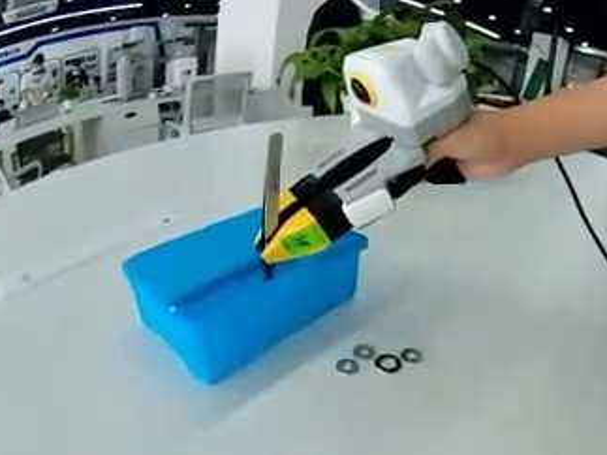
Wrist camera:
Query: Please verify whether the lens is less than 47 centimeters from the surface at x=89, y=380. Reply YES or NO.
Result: YES.
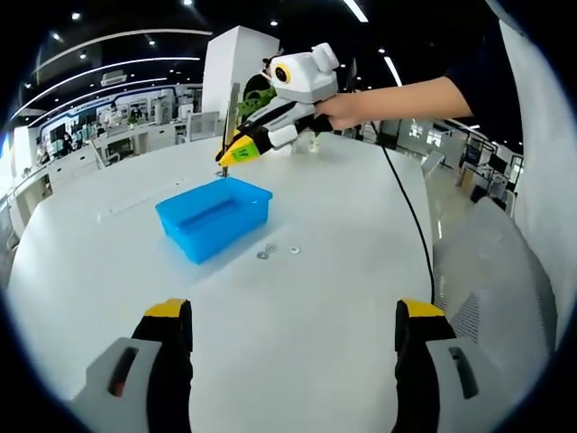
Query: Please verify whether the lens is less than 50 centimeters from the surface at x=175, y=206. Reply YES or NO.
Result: YES.
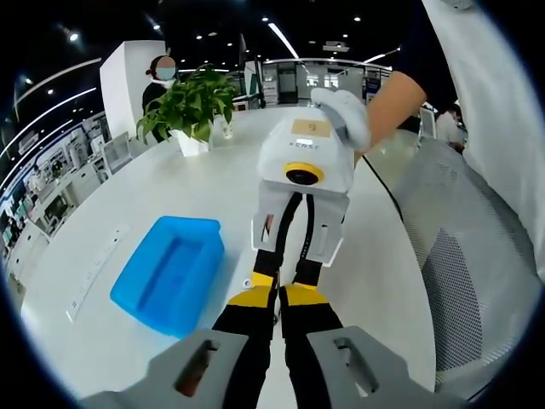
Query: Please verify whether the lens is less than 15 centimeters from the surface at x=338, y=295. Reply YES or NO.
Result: NO.
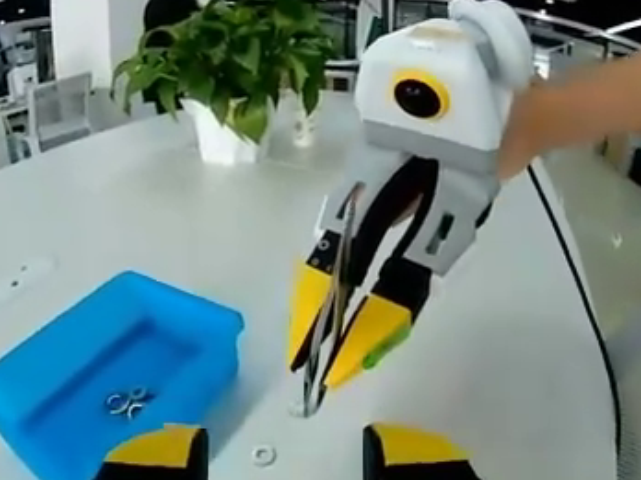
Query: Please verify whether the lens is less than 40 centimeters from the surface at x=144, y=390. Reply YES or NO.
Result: YES.
